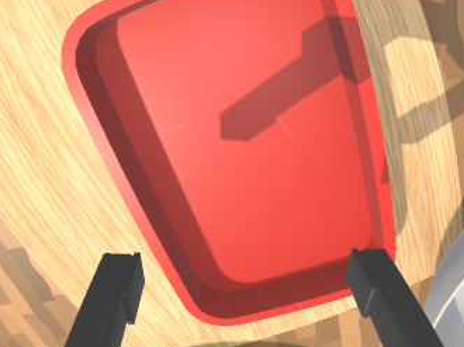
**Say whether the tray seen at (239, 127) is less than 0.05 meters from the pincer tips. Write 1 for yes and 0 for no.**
0

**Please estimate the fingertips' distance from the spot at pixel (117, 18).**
The fingertips are 133 millimeters from the spot at pixel (117, 18).

